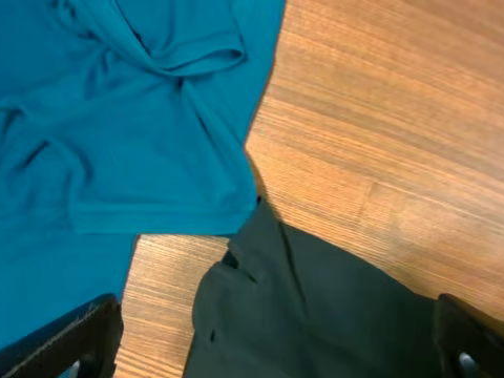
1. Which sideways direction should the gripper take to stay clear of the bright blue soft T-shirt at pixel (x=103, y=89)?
right
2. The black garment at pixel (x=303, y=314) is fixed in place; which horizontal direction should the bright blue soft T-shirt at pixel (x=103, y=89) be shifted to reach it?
right
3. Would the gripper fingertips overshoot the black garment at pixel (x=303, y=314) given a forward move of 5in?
no
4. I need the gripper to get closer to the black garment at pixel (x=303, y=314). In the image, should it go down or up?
down
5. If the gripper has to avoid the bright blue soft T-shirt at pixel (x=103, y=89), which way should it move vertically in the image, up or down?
down
